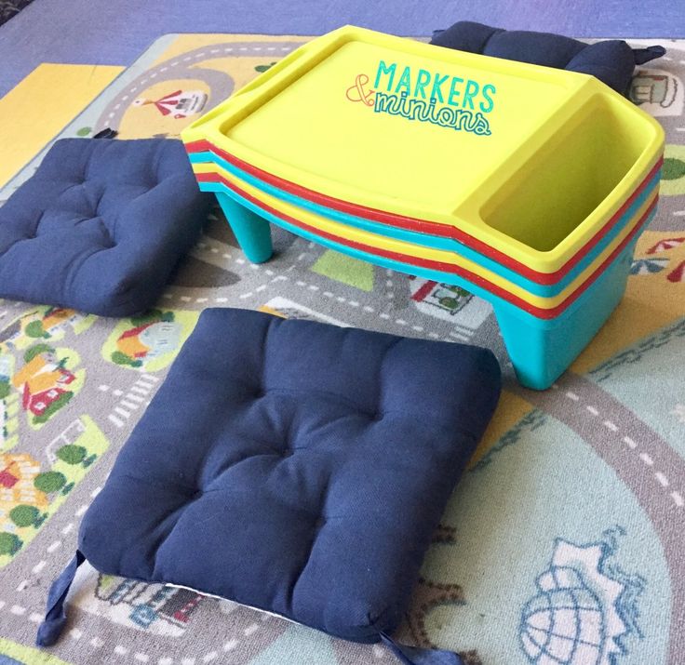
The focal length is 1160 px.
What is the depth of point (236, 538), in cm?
108.6
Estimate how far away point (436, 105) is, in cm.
127.7
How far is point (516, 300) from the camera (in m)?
1.13
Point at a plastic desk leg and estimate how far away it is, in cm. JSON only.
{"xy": [562, 331], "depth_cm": 117.1}
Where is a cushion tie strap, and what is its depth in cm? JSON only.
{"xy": [58, 604], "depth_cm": 114.0}
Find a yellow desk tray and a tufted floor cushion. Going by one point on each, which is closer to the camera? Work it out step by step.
Yellow desk tray: at (443, 139), depth: about 123.7 cm
Tufted floor cushion: at (296, 469), depth: about 112.2 cm
Compare the depths: 112.2 < 123.7
Closer: tufted floor cushion
